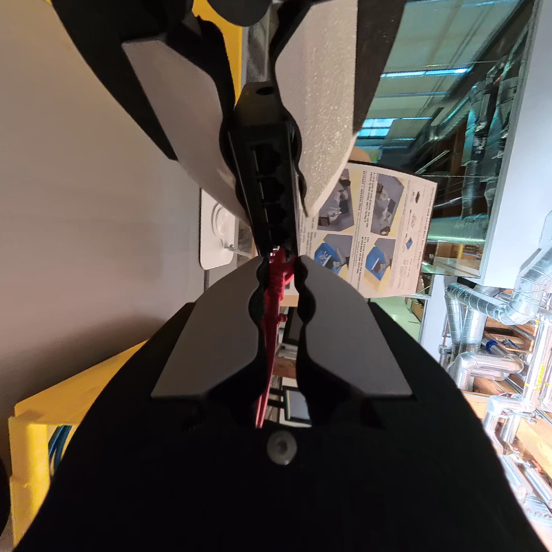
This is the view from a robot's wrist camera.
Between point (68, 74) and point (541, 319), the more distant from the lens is point (541, 319).
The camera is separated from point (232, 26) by 39.6cm.
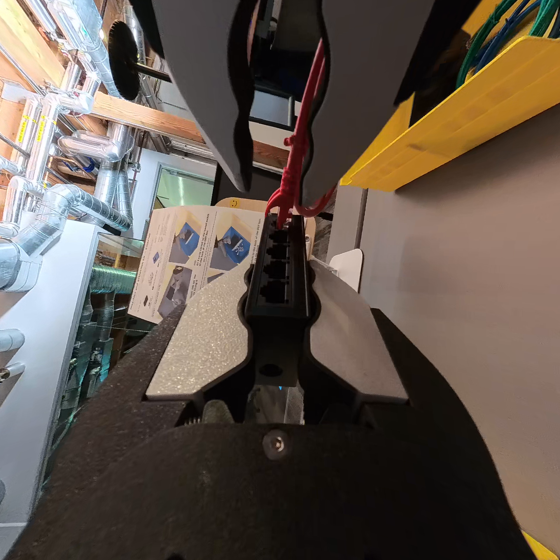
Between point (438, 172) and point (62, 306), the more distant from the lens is point (62, 306).
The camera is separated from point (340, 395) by 6.5cm.
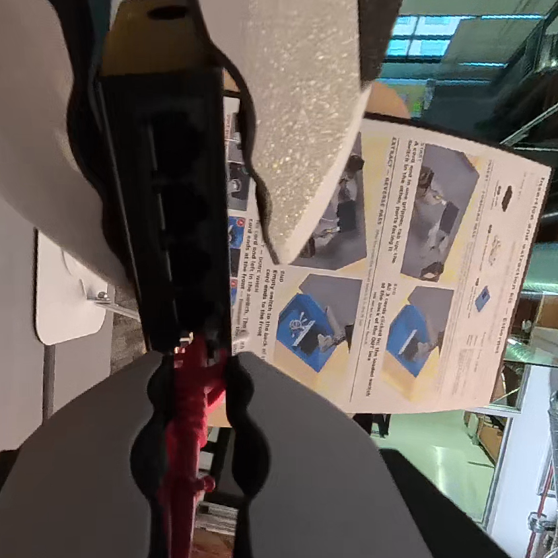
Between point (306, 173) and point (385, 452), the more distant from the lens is point (306, 173).
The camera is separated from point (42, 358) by 54.4cm.
